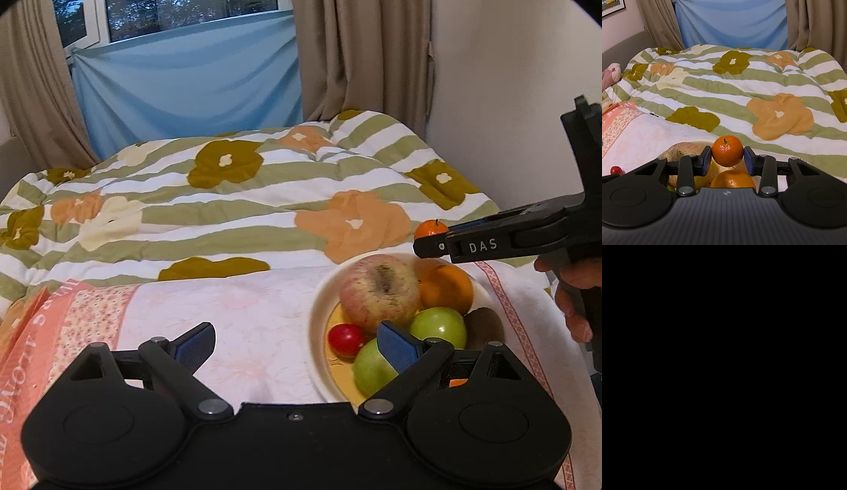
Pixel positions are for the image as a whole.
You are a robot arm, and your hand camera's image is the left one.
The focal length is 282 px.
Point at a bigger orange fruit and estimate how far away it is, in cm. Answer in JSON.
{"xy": [448, 288], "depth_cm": 23.4}
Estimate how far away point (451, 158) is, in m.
1.091
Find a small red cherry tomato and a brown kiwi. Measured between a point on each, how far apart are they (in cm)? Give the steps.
Small red cherry tomato: at (344, 339), depth: about 22.7 cm
Brown kiwi: at (483, 326), depth: about 20.6 cm
Gap in the image plane: about 12.7 cm
Depth gap = 22.7 - 20.6 = 2.1 cm
Straight-line distance = sqrt(gap in the image plane^2 + depth gap^2) = sqrt(12.7^2 + 2.1^2) = 12.9 cm
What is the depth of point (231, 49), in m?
1.016
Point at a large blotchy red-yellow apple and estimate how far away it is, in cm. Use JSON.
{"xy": [380, 292], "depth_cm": 22.0}
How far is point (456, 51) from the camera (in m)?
0.785
